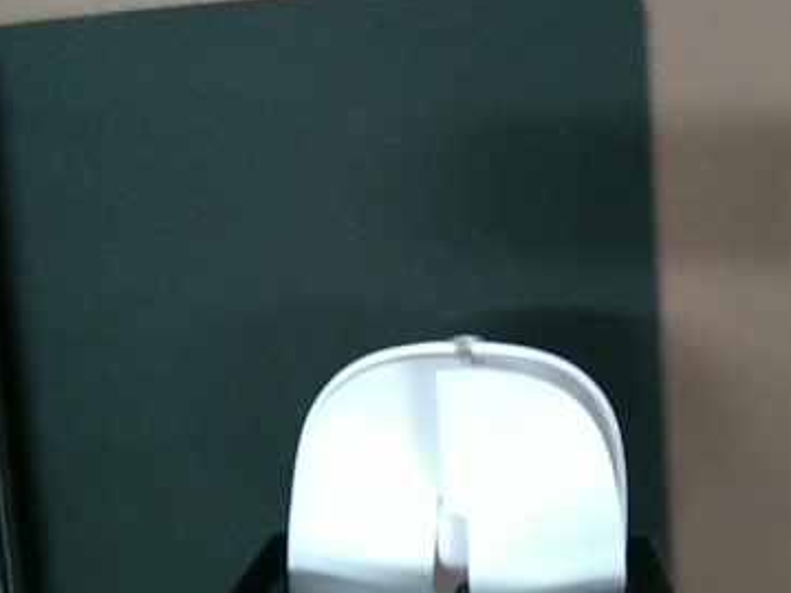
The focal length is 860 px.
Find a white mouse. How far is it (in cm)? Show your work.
Pixel: (454, 530)
Endpoints: (289, 573), (624, 570)
Size in pixels = √((624 − 289)² + (573 − 570)²) = 335 px
Actual size ≈ 5.2 cm
Distance from the camera = focal length × actual size / size in pixels = 860 × 5.2 / 335 = 13.3 cm
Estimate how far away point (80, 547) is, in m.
0.198
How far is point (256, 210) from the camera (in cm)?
18.2
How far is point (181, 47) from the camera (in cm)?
17.7
